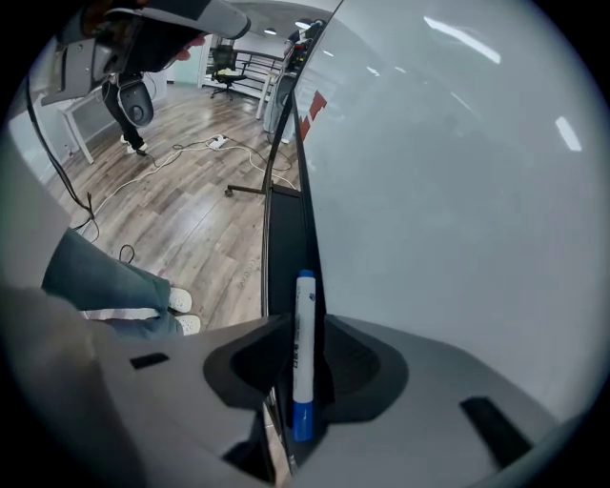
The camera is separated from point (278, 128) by 71 centimetres.
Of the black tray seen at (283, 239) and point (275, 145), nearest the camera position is the black tray seen at (283, 239).
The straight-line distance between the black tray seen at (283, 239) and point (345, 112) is 15 centimetres.
